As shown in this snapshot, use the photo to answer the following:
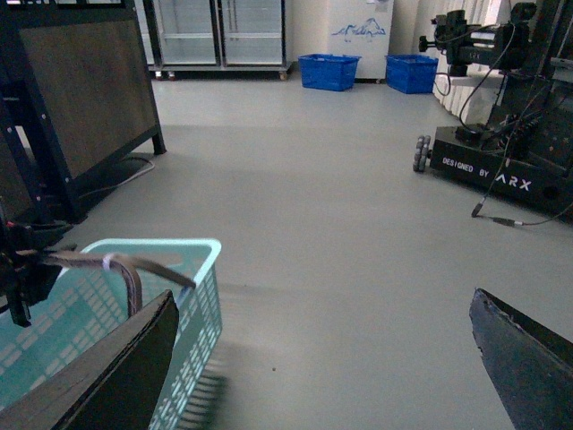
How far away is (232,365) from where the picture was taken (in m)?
0.719

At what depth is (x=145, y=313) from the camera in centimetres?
8.6

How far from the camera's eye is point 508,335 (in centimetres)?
8.3

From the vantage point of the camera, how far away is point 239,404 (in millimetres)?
648

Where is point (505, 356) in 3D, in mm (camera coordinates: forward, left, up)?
(85, -53, -33)

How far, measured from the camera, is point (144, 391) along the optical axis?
3.26 inches

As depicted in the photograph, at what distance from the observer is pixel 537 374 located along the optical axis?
0.076 metres

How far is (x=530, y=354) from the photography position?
0.255 feet

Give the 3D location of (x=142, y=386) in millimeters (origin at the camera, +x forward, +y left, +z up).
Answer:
(81, 33, -39)

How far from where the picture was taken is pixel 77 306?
59.7 centimetres
